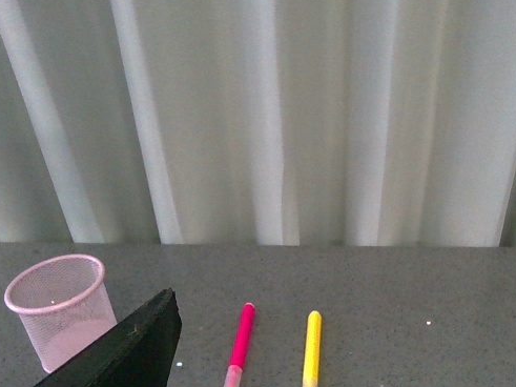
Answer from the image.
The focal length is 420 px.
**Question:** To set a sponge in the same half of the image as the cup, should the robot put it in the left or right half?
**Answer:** Left

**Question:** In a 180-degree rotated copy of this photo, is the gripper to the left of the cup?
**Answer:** Yes

